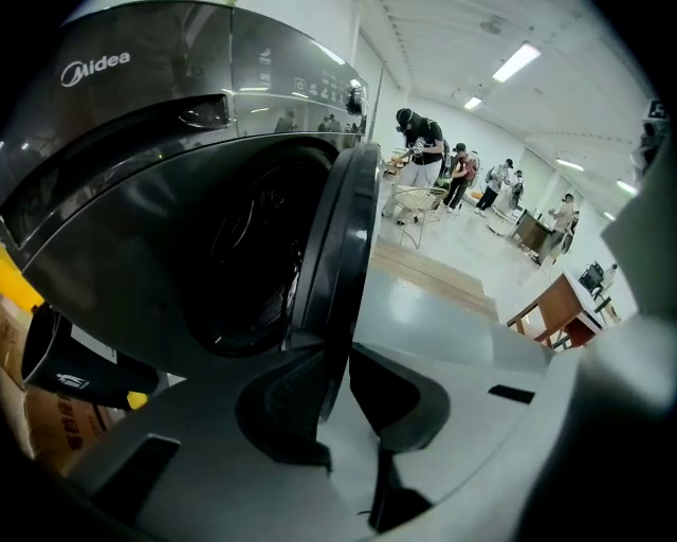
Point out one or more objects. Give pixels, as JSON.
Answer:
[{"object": "dark drum", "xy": [250, 265]}]

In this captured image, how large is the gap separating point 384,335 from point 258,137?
0.810m

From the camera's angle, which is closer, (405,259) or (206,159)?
(206,159)

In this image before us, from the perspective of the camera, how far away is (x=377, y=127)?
2.570 m

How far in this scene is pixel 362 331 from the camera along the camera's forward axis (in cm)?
72.3

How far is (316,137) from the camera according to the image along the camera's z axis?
0.599ft

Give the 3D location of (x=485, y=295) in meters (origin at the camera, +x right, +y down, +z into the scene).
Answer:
(1.289, 0.237, 1.102)

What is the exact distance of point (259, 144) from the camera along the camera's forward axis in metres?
0.123

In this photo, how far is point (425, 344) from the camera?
2.296 ft

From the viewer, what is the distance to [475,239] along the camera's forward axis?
213.6 centimetres

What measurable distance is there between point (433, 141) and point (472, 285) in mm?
1511

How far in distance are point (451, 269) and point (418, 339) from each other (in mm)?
1022

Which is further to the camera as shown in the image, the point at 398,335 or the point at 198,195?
the point at 398,335

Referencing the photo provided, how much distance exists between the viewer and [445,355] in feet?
2.170

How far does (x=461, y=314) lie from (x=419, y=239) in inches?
49.55

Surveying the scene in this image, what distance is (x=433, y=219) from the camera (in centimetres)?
236.0

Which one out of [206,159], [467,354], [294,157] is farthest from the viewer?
[467,354]

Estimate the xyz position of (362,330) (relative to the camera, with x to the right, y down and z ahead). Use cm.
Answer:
(11.3, 29.5, 72.7)
